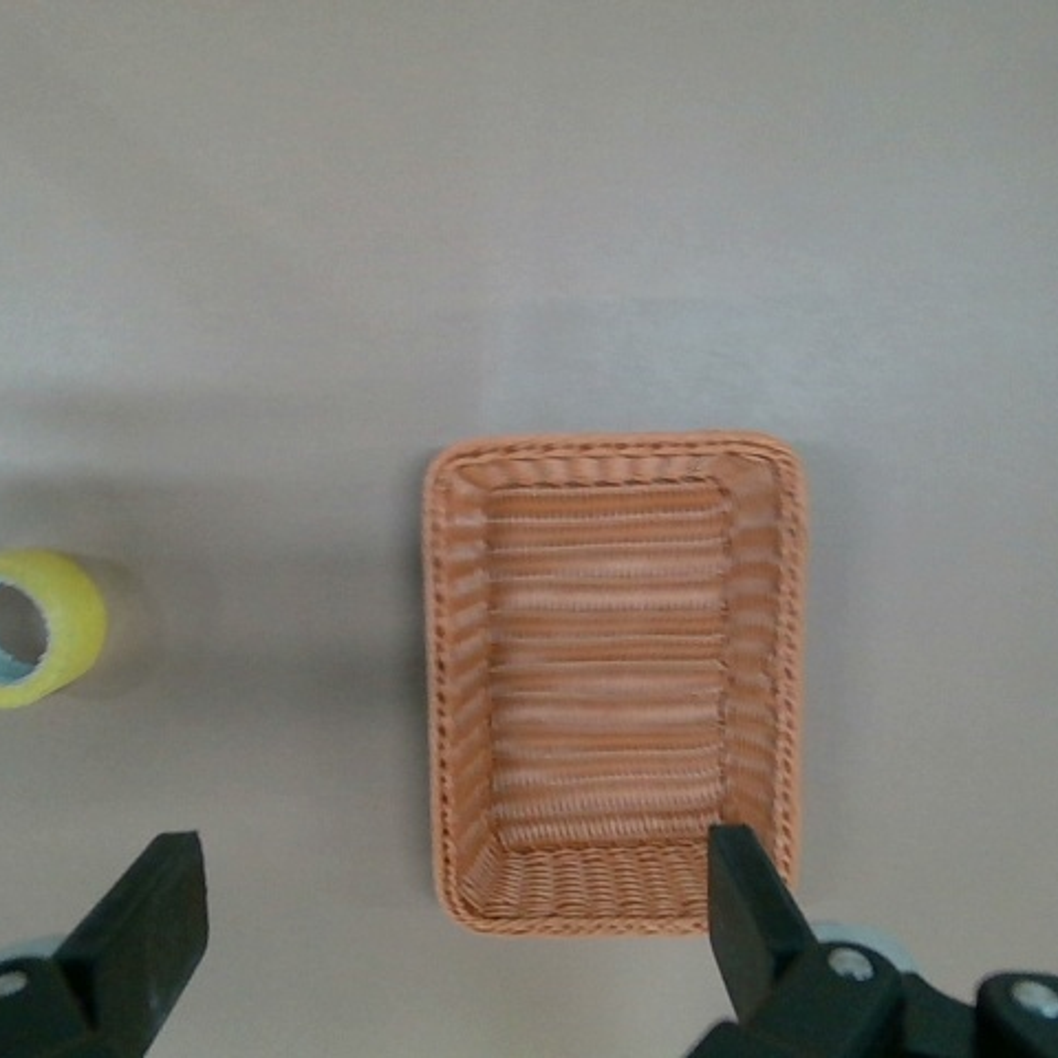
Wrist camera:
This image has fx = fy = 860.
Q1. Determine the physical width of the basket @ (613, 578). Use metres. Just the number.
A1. 0.25

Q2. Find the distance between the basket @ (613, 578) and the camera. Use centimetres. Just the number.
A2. 61

